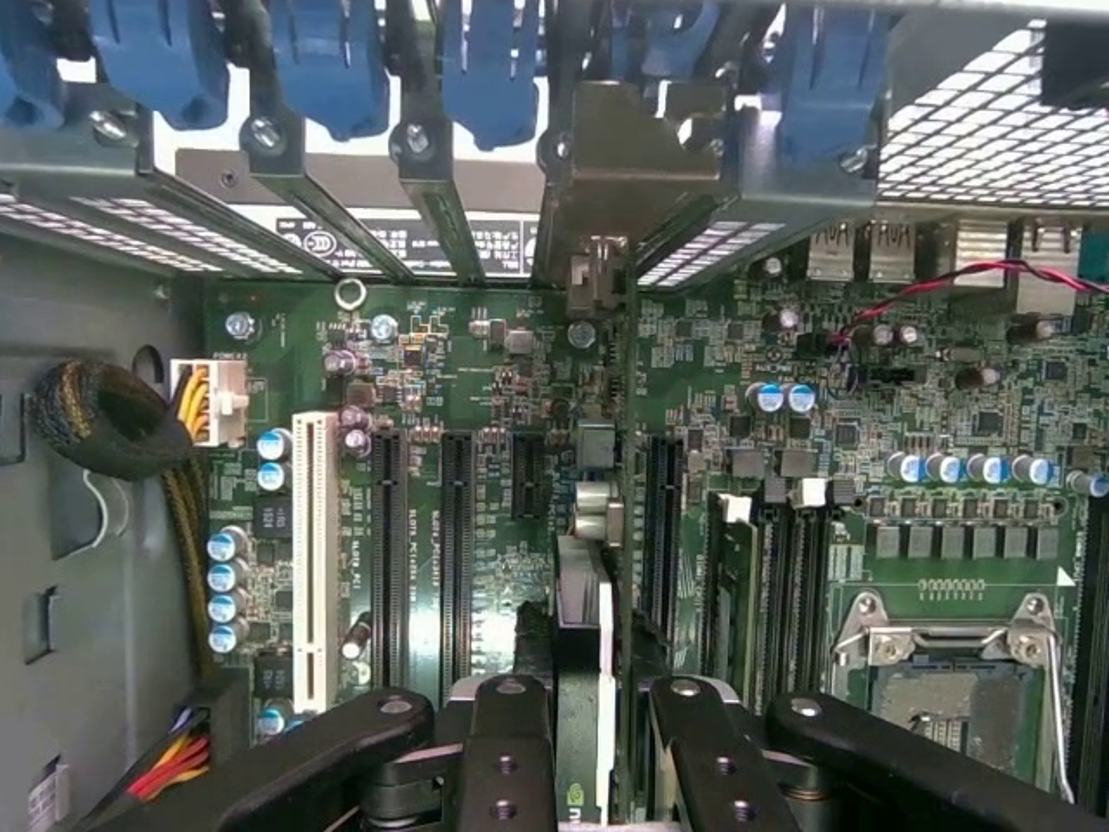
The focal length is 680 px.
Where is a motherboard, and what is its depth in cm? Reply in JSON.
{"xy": [860, 507], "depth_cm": 21.2}
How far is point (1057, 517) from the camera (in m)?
0.216
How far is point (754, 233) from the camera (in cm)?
11.7
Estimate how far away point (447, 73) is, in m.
0.080
